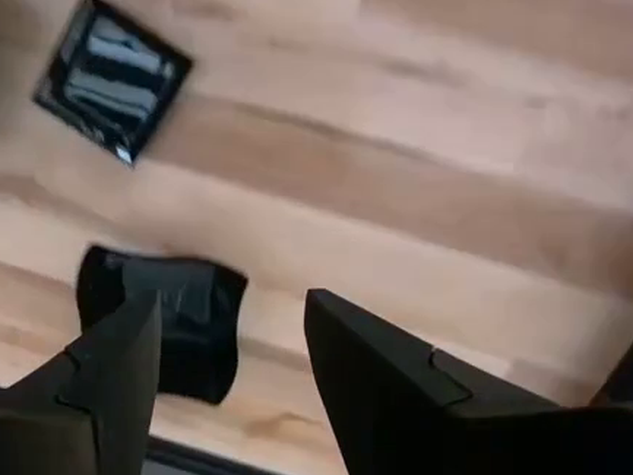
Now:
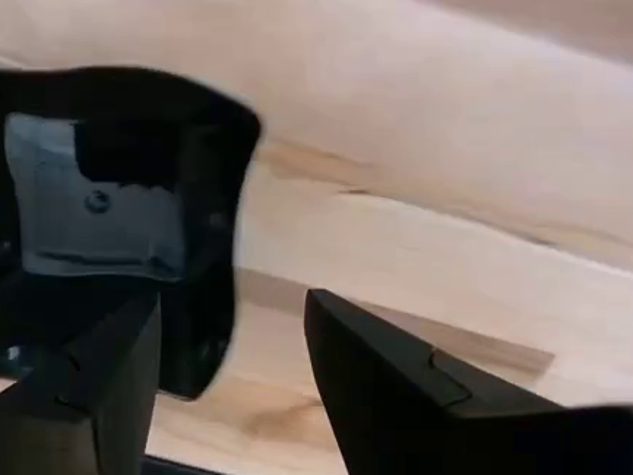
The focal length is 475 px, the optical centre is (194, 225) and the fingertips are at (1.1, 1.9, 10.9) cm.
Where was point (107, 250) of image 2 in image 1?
[173, 325]
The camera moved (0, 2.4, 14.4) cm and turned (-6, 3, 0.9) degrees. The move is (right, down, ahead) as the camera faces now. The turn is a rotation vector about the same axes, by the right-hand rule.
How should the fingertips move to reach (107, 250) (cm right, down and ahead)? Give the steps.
Same point in image 1: (173, 325)
Lens distortion: small
Without the rotation = (173, 325) rotated by (6, -3, -0.9) degrees = (150, 275)
Shift in x = 150 - 107 = 43 px
Pixels from centre = 150 - 194 = -44 px
Depth = (focal length * move right - pixels from centre * move ahead) / shift = (475 * 0 - (-44) * 14.4) / 43 = (0 - (-633.6)) / 43 = 633.6 / 43 = 14.7 cm
Right of the camera = (x - centre x) * depth / focal length = (107 - 194) * 14.7 / 475 = -2.7 cm
Down from the camera = (y - centre y) * depth / focal length = (250 - 225) * 14.7 / 475 = 0.8 cm
Offset = (right, down, depth) - fingertips = (-2.7, 0.8, 14.7) - (1.1, 1.9, 10.9) = (-3.8, -1.1, 3.8) cm
Is that point where the fingertips would close? no
